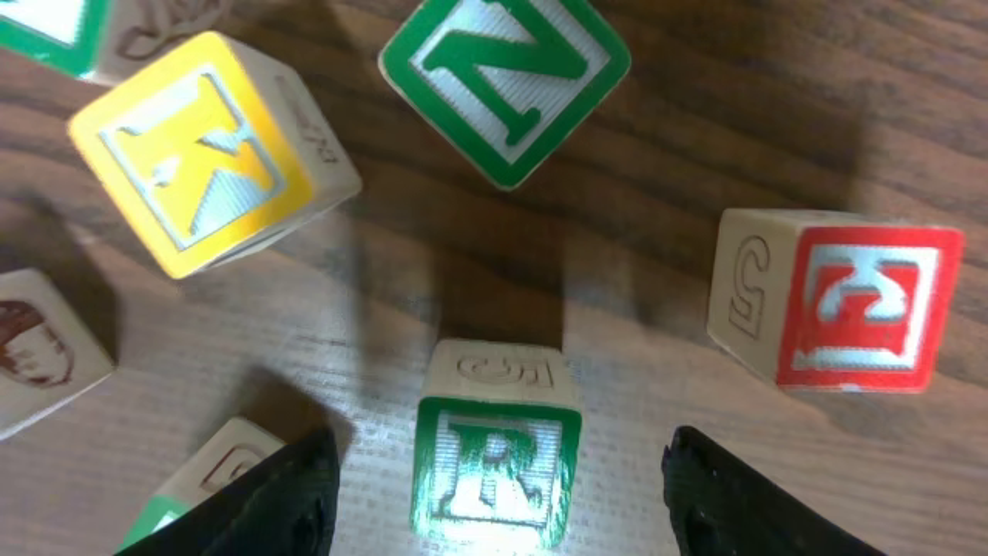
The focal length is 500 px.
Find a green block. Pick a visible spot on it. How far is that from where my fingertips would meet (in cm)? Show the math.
Where the fingertips would meet: pixel (492, 456), depth ≈ 9.5 cm
Green block: pixel (496, 448), depth ≈ 9.2 cm
Ahead = object depth − fingertip depth = 9.2 − 9.5 = -0.3 cm
Right of the fingertips ≈ 0.1 cm
Down from the fingertips ≈ -0.3 cm
Straight-line distance = √(ahead² + right² + down²) = √((-0.3)² + 0.1² + (-0.3)²) = 0.4 cm
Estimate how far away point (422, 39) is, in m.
0.077
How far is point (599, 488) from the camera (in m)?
0.128
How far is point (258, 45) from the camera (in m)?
0.105
